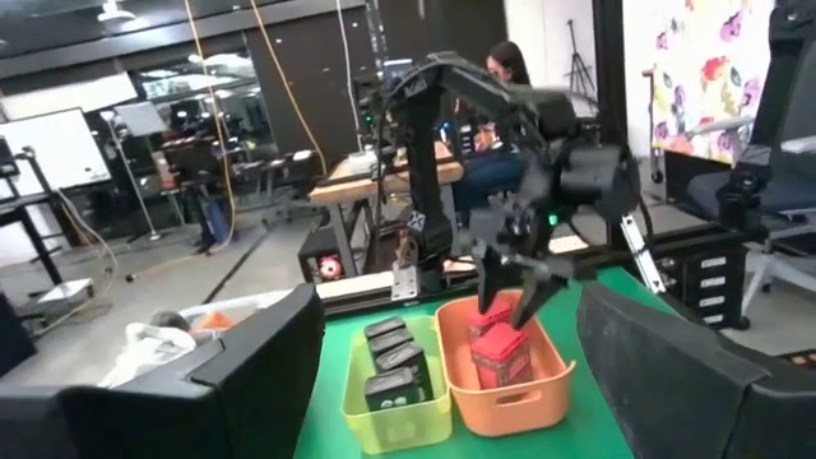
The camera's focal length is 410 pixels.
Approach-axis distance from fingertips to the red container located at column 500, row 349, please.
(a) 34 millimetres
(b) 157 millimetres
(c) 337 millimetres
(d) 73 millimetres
(c) 337 millimetres

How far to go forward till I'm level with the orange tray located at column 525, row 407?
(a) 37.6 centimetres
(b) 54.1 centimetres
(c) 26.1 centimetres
(c) 26.1 centimetres

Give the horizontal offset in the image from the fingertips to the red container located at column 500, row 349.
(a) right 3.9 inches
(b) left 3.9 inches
(a) right 3.9 inches

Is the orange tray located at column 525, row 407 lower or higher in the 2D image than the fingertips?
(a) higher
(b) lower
(b) lower

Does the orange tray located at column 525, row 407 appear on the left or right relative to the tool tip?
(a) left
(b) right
(b) right

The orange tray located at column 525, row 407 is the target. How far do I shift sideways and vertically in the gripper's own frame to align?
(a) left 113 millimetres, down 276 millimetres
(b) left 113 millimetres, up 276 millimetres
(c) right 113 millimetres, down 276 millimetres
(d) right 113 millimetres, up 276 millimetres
(c) right 113 millimetres, down 276 millimetres

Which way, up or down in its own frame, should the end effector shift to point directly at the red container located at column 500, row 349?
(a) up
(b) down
(b) down

